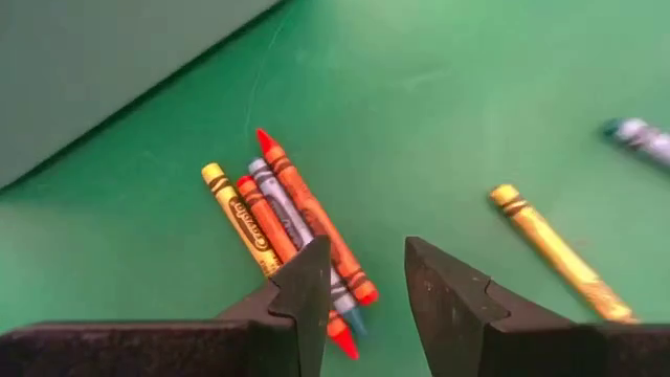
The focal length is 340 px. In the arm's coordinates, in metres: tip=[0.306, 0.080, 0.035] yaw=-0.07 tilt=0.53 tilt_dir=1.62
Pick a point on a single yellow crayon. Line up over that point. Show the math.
Single yellow crayon: pixel (561, 251)
Spot straight below the gripper: (367, 251)
Error right in the image ≈ 0.079 m
Error up in the image ≈ -0.001 m
Image right, in the arm's axes = (cos(yaw), sin(yaw)) = (cos(-0.07), sin(-0.07)) = (0.998, -0.070)
Image up, in the arm's axes = (-sin(yaw), cos(yaw)) = (0.070, 0.998)
Move = error right · image right + error up · image up = 0.079 · (0.998, -0.070) + (-0.001) · (0.070, 0.998) = (0.079, -0.007) m
Target = tip + move = (0.306, 0.080) + (0.079, -0.007) = (0.385, 0.073) m
Length of the move = √(0.079² + (-0.007)²) = 0.079 m
Lined up already (within 0.02 m)? 0.079 ≥ 0.02, so no
